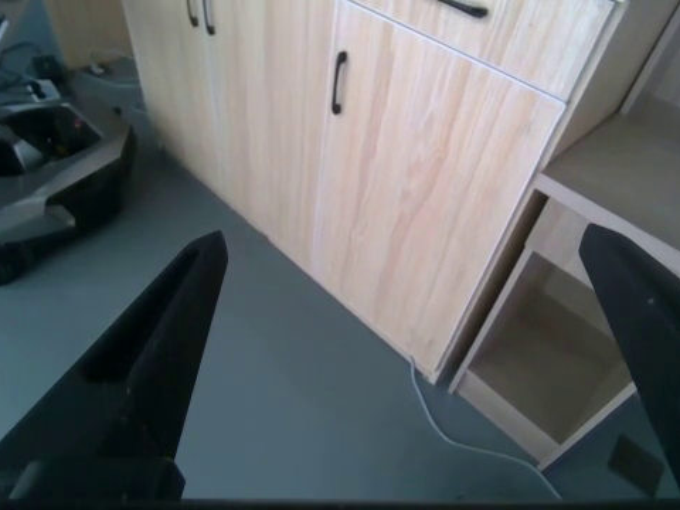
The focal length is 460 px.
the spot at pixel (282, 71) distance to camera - 89.3 cm
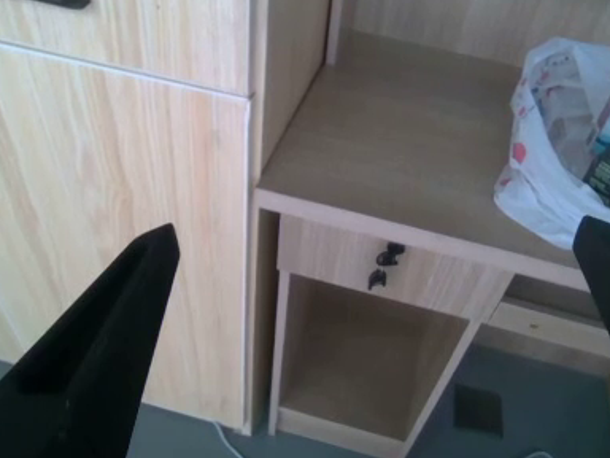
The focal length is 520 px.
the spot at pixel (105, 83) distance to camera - 50.6 cm
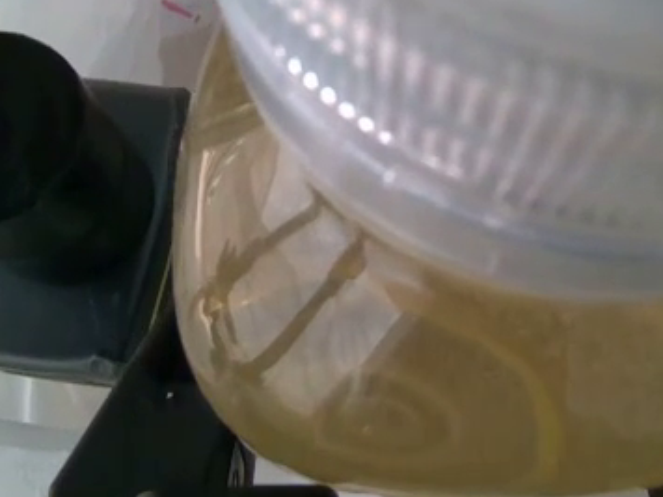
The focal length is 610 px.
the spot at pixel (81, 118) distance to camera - 9.3 cm
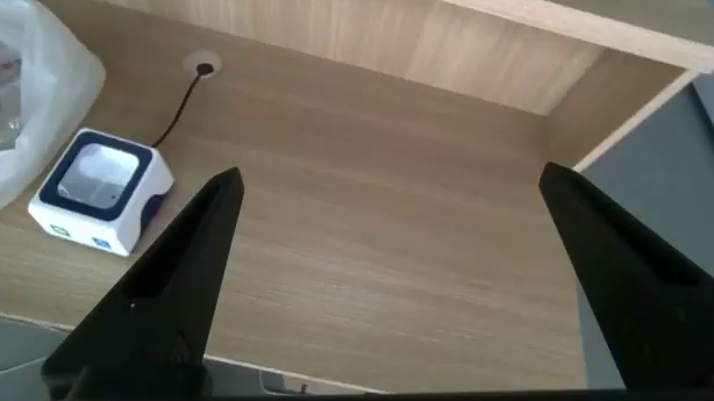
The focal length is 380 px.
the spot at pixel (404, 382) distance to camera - 44.9 cm
